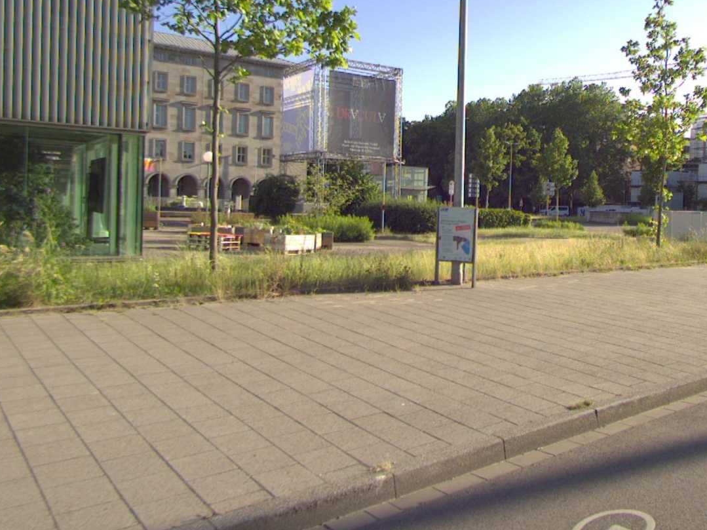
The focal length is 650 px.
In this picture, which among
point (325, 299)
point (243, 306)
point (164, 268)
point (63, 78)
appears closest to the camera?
point (243, 306)

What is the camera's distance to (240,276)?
9311mm

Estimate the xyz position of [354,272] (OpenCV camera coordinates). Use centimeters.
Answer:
(4, 10, 1013)

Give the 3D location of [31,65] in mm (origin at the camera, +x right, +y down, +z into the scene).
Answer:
(-6170, -3725, 13061)

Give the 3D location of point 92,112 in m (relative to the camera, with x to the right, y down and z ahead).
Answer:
(-5.25, -3.01, 13.69)

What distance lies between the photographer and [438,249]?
1064 cm

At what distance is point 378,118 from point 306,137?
13.5 ft

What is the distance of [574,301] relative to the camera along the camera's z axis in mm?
9096

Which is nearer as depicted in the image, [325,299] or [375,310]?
[375,310]

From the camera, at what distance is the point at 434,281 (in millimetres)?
10673

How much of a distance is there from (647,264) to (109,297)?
36.9 feet

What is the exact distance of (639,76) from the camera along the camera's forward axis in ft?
55.7

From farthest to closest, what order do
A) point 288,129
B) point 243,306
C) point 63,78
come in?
point 288,129
point 63,78
point 243,306

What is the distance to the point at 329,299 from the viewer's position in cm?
874

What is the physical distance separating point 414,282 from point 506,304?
1995 mm

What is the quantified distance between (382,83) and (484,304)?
28.8 metres

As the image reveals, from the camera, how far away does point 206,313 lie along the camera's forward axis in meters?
7.62

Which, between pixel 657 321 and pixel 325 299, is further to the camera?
pixel 325 299

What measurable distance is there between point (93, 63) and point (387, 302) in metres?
8.74

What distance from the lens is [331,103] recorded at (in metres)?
34.4

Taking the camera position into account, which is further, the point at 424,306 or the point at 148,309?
the point at 424,306

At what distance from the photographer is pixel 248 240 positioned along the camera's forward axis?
20367 millimetres

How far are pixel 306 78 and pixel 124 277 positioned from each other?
89.6 feet
